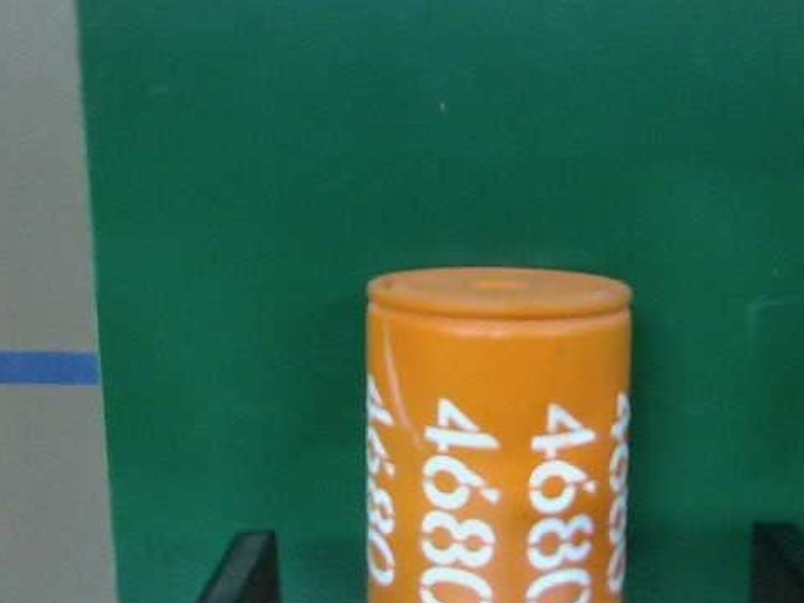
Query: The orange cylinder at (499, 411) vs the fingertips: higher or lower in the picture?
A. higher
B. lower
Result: A
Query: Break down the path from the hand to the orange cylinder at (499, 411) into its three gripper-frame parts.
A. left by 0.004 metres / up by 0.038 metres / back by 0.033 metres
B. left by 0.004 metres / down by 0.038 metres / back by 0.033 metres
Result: A
